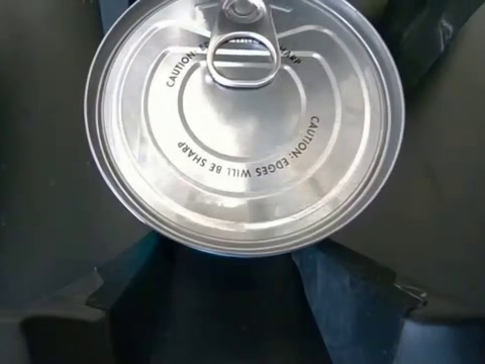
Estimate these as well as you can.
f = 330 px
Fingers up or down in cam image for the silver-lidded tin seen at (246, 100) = up
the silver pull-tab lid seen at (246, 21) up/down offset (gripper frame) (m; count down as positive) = -0.066
